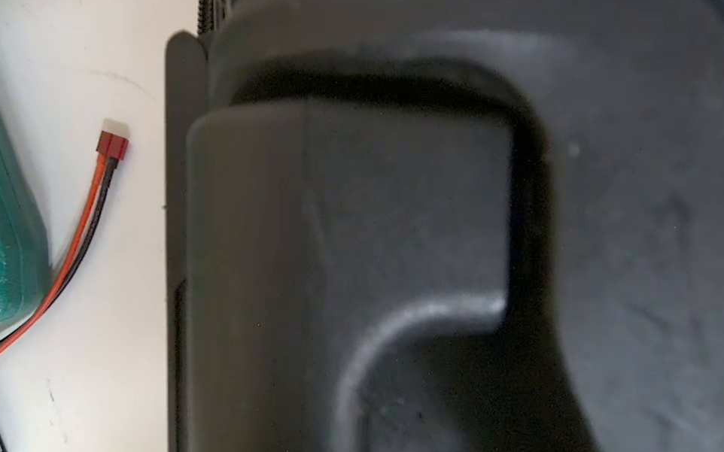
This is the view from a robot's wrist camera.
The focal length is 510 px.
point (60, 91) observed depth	9.5 in
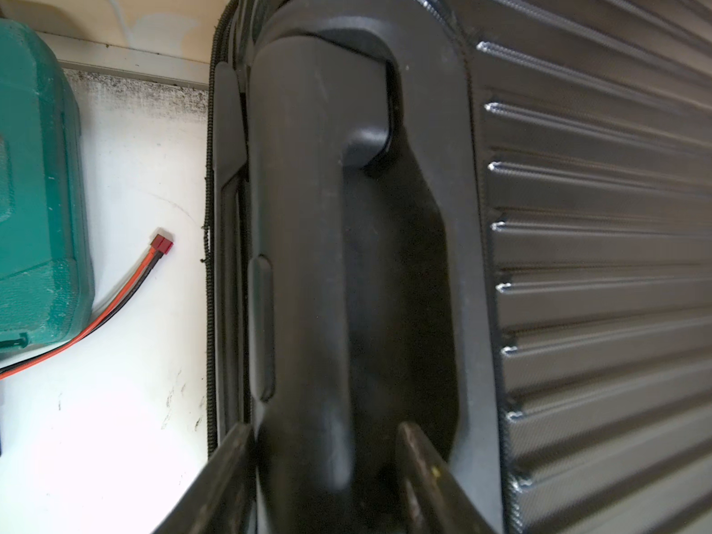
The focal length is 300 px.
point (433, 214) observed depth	4.2 in
